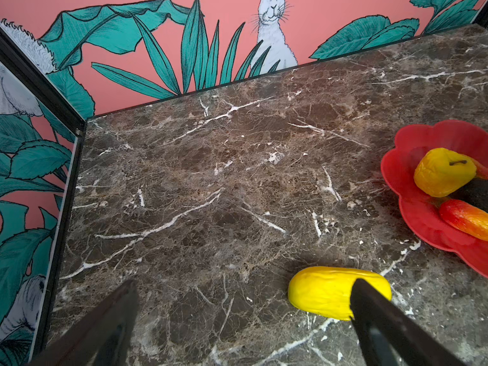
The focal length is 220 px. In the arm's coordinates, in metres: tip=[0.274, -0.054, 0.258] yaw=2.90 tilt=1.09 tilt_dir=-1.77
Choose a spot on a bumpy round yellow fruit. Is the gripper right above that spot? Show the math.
Bumpy round yellow fruit: at (443, 172)
Spot straight below the gripper: (258, 320)
Error right in the image ~ 0.287 m
Error up in the image ~ 0.168 m
Image right, in the arm's axes = (cos(yaw), sin(yaw)) = (cos(2.90), sin(2.90)) = (-0.971, 0.239)
Image up, in the arm's axes = (-sin(yaw), cos(yaw)) = (-0.239, -0.971)
Move = error right * image right + error up * image up = 0.287 * (-0.971, 0.239) + 0.168 * (-0.239, -0.971) = (-0.319, -0.095) m
New position = tip + move = (0.274, -0.054) + (-0.319, -0.095) = (-0.045, -0.149) m
Distance to move = sqrt((-0.319)**2 + (-0.095)**2) = 0.333 m
Lined up (within 0.02 m)? 0.333 >= 0.02, so no
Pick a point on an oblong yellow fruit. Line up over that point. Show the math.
Oblong yellow fruit: at (320, 294)
Spot straight below the gripper: (258, 320)
Error right in the image ~ 0.080 m
Error up in the image ~ 0.023 m
Image right, in the arm's axes = (cos(yaw), sin(yaw)) = (cos(2.90), sin(2.90)) = (-0.971, 0.239)
Image up, in the arm's axes = (-sin(yaw), cos(yaw)) = (-0.239, -0.971)
Move = error right * image right + error up * image up = 0.080 * (-0.971, 0.239) + 0.023 * (-0.239, -0.971) = (-0.083, -0.003) m
New position = tip + move = (0.274, -0.054) + (-0.083, -0.003) = (0.191, -0.057) m
Distance to move = sqrt((-0.083)**2 + (-0.003)**2) = 0.083 m
Lined up before the move (within 0.02 m)? 0.083 >= 0.02, so no
